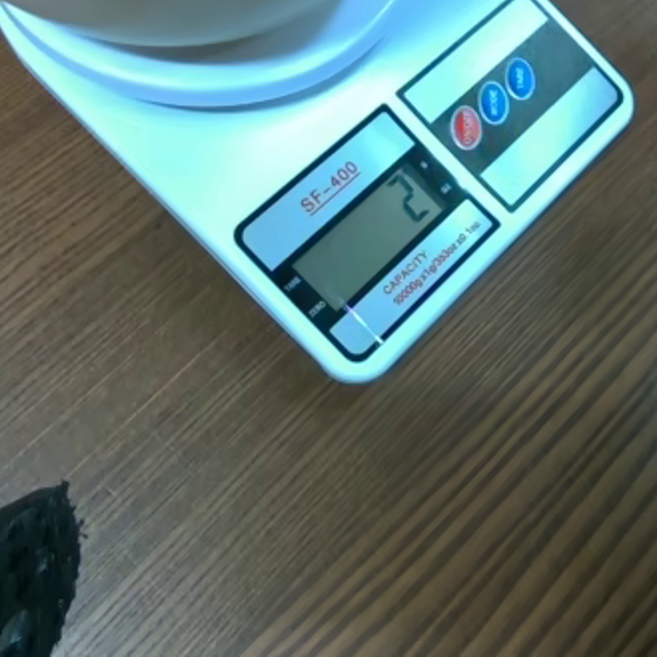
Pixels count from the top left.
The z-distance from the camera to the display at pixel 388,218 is 20.7 cm.
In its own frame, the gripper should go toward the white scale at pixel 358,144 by 1.0 cm to the left and 2.5 cm up.
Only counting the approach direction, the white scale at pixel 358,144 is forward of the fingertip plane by 13.9 cm.
